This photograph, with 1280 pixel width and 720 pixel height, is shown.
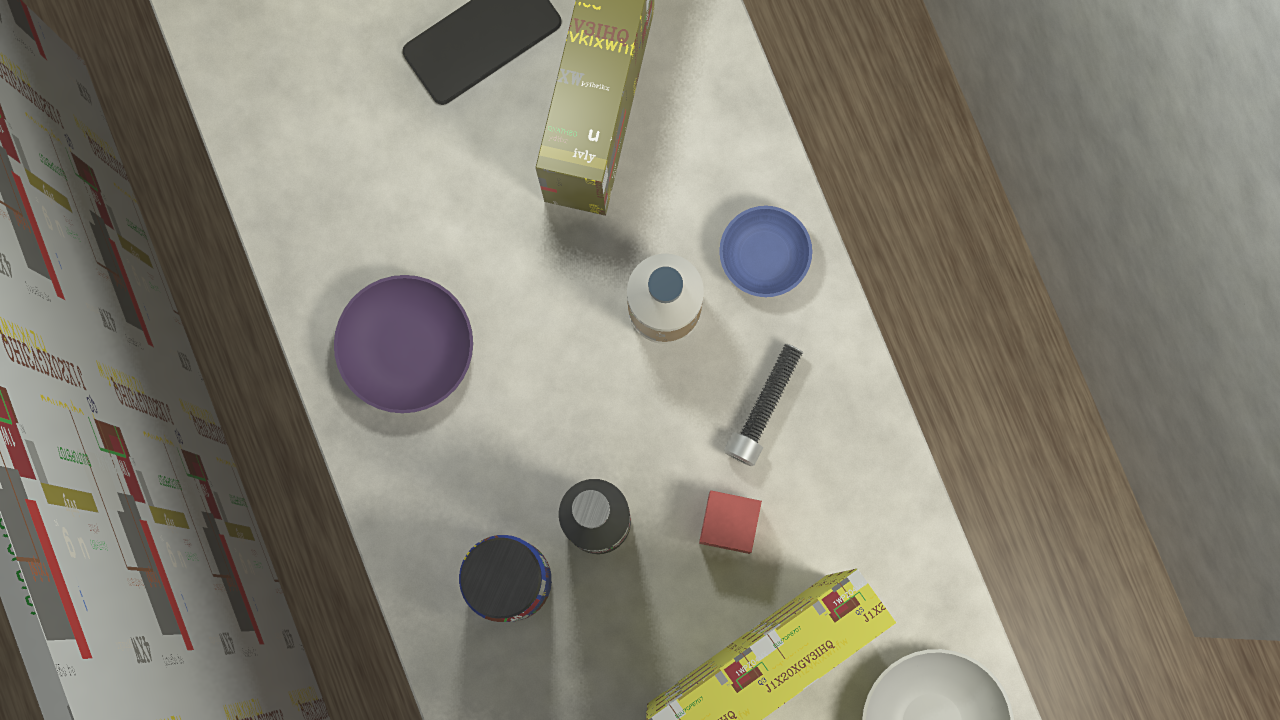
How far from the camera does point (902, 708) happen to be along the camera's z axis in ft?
6.14

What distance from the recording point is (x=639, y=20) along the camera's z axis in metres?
1.80

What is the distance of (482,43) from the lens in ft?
6.37

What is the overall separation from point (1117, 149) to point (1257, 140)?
382 millimetres

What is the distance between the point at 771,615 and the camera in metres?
1.86

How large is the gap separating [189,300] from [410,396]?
79.9 cm

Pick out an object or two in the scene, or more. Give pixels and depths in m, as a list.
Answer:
- jar (505,579): 1.759 m
- bottle (595,516): 1.667 m

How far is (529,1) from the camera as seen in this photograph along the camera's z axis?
1.95m

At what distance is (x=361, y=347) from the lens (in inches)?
75.22

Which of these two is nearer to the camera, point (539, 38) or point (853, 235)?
point (539, 38)

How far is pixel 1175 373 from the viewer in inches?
86.62

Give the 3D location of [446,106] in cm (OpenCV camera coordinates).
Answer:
(-18.1, -23.7, 194.4)

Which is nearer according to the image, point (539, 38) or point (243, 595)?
point (539, 38)

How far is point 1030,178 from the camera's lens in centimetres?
247.2

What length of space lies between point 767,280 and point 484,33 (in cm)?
35.1

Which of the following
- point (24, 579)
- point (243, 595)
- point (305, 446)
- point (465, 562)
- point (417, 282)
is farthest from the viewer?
point (305, 446)

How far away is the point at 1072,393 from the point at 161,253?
115.2 cm

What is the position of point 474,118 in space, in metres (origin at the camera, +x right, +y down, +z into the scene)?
(-0.154, -0.225, 1.943)
